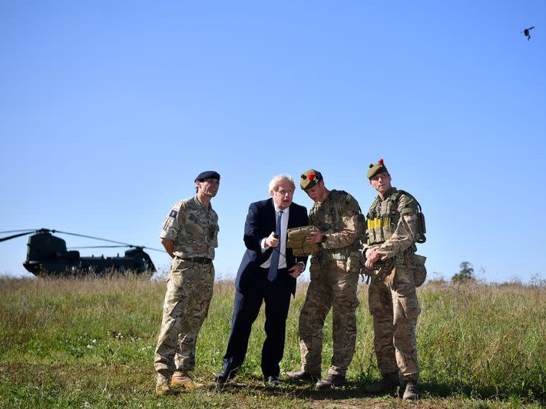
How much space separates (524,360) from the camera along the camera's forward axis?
21.8 feet

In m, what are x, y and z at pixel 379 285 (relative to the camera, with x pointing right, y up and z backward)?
(1.33, -1.01, -6.19)

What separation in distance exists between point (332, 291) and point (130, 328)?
6.47 metres

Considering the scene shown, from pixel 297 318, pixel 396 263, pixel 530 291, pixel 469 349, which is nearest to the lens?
pixel 396 263

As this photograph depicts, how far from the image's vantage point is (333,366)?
648 cm

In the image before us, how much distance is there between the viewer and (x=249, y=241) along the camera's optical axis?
654 cm

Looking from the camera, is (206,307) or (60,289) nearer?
(206,307)

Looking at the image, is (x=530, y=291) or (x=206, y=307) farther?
(x=530, y=291)

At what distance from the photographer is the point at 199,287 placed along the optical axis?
635 centimetres

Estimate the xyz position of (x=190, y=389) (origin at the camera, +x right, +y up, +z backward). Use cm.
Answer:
(-100, -225, -609)

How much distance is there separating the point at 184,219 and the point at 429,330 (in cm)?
527

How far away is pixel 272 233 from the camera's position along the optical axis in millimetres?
6276

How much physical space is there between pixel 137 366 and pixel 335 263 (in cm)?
391

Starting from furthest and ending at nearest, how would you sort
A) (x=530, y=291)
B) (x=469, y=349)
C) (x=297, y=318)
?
(x=530, y=291) → (x=297, y=318) → (x=469, y=349)

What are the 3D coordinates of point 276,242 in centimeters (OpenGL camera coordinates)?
(4, -49, -629)

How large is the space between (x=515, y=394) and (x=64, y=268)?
73.5ft

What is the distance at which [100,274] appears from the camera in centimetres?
2094

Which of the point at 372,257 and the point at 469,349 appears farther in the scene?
the point at 469,349

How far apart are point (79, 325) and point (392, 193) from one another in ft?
27.3

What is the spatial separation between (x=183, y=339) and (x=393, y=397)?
8.88 ft

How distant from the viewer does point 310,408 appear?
5495 mm

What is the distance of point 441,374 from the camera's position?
22.4 feet

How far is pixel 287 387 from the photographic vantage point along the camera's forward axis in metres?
6.47
